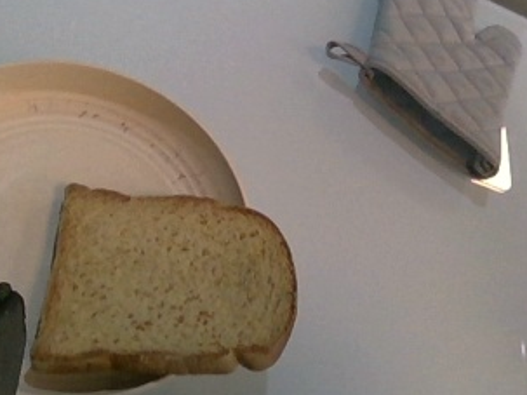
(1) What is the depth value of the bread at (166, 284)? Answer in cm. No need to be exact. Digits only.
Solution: 38
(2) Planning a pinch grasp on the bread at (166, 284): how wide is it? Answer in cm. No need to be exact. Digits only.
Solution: 13
